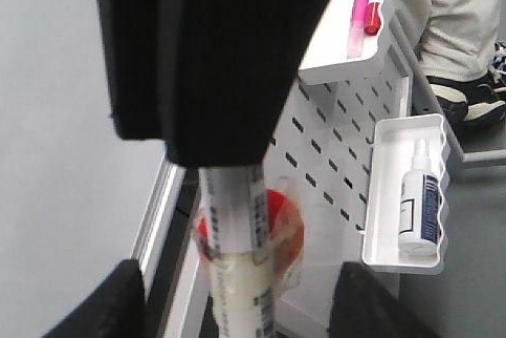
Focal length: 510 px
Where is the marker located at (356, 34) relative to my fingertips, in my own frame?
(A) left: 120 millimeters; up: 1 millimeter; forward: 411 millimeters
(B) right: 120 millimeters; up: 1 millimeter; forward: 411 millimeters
B
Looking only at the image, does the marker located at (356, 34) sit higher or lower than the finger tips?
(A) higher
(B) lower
A
